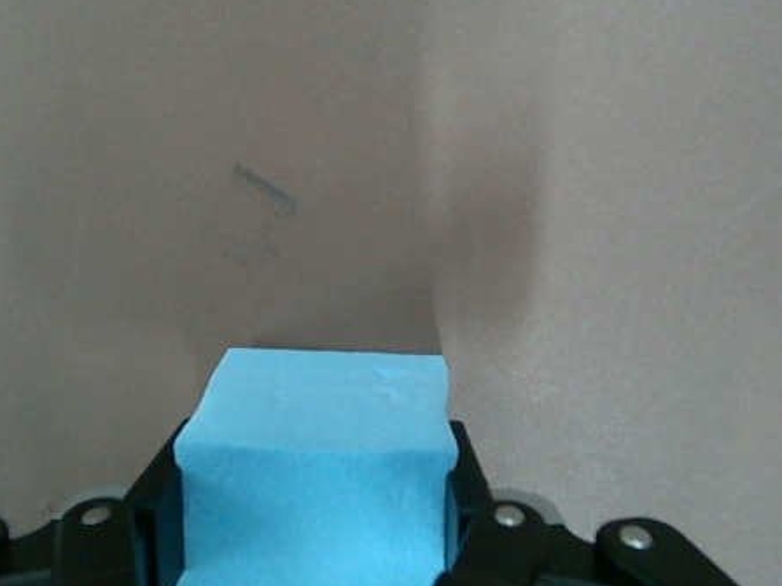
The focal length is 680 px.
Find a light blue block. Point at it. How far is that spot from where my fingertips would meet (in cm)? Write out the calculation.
Where the fingertips would meet: pixel (321, 478), depth: about 16.4 cm
Light blue block: pixel (317, 455), depth: about 12.7 cm
Forward = object depth - fingertip depth = 12.7 - 16.4 = -3.7 cm
Right of the fingertips: about 0.2 cm
Down from the fingertips: about -1.8 cm
Straight-line distance = sqrt(forward^2 + right^2 + down^2) = sqrt((-3.7)^2 + 0.2^2 + (-1.8)^2) = 4.1 cm
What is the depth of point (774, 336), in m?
0.174
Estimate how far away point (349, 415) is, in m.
0.143
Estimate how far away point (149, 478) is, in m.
0.130
